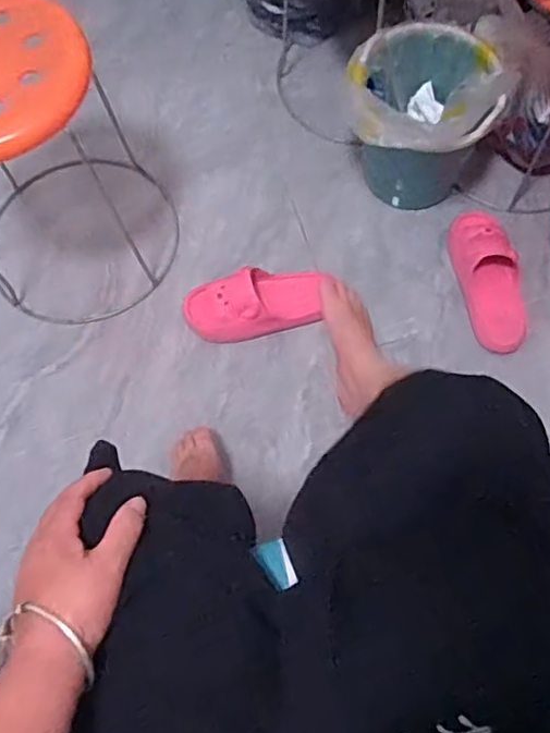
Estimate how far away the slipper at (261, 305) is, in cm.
109.7
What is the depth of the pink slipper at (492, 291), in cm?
112.3
